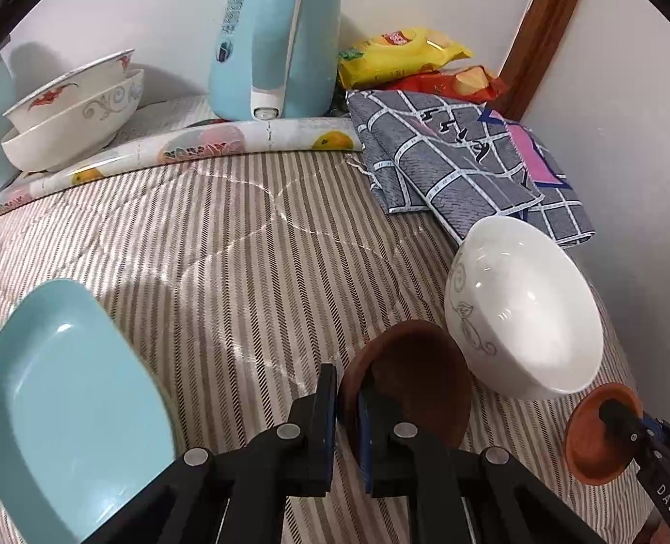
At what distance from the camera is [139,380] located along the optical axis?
95 millimetres

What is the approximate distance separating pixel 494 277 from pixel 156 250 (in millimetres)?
240

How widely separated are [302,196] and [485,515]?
0.233 metres

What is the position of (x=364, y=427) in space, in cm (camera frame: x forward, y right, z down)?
(8.1, 0.9, 4.7)

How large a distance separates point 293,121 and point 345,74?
0.116m

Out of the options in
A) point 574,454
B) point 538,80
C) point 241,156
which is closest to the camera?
point 574,454

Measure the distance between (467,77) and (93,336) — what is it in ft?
1.323

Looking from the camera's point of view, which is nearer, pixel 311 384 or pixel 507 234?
pixel 311 384

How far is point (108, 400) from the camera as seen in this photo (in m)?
0.110

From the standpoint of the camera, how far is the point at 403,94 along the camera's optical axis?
0.250m

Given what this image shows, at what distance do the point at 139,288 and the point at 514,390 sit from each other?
0.233 m

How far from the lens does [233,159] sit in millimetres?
252

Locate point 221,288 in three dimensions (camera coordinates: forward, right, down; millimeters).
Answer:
(176, -71, 10)

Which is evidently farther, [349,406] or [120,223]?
[120,223]

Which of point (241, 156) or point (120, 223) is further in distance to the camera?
point (241, 156)

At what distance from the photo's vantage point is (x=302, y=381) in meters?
0.152

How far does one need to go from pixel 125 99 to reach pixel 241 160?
0.156 metres

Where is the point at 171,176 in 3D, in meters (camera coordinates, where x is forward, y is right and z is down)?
(0.229, -0.146, -0.088)

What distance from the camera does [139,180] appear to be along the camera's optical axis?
0.222 m

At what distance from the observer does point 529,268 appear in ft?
0.608

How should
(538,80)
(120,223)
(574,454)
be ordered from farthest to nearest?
(538,80) → (120,223) → (574,454)

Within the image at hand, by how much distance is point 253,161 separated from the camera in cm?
25.4

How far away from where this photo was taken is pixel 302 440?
0.071 meters
